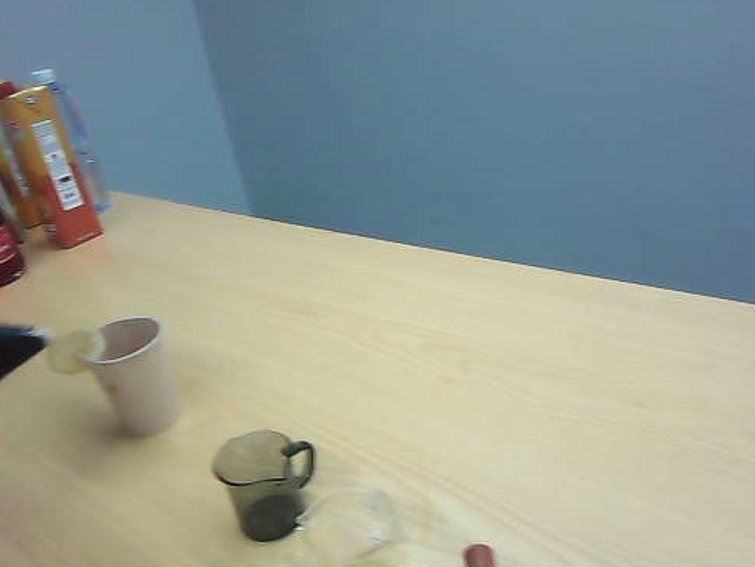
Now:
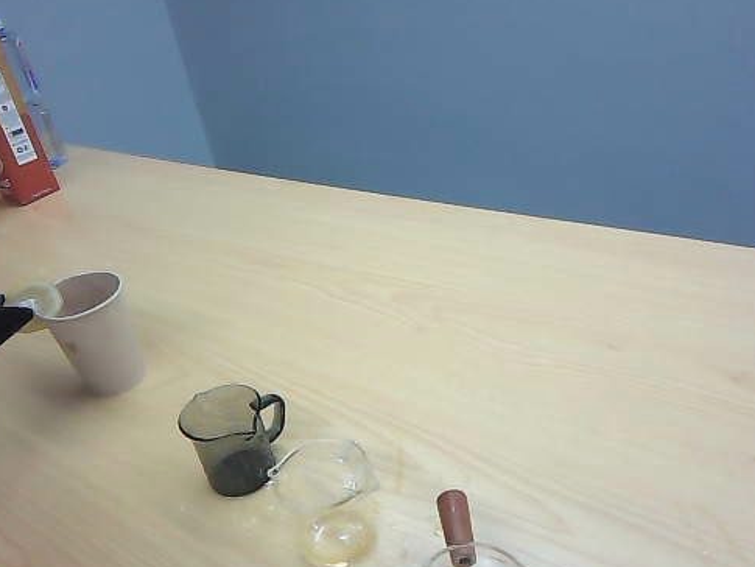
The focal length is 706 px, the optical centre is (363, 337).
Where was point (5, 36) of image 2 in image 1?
[57, 89]
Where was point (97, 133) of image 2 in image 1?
[138, 177]
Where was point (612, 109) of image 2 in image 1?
[641, 165]
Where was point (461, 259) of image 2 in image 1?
[490, 312]
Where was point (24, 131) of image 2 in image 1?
[71, 179]
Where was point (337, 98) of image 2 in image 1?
[370, 149]
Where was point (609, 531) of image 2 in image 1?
out of view
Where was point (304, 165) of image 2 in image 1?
[336, 212]
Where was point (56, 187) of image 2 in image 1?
[100, 232]
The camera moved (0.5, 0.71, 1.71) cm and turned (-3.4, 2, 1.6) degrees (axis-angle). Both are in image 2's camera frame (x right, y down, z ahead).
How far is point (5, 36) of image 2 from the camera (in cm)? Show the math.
Same point in image 1: (57, 89)
Lens distortion: small
Without the rotation = (57, 89) rotated by (3.4, -2, -1.6) degrees = (12, 46)
Disparity in y = 46 − 36 = 10 px
Pixels from centre = 46 − 337 = -291 px
Depth = (focal length × move down − pixels from centre × move ahead) / disparity = (706 × 0.71 − (-291) × 1.71) / 10 = (501.26 − (-497.61)) / 10 = 998.87 / 10 = 99.9 cm
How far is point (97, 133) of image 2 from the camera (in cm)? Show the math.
Same point in image 1: (138, 177)
Lens distortion: small
Without the rotation = (138, 177) rotated by (3.4, -2, -1.6) degrees = (102, 137)
Disparity in x = 102 − 97 = 5 px, too small to triangulate
Estimated depth ≈ 208.8 cm
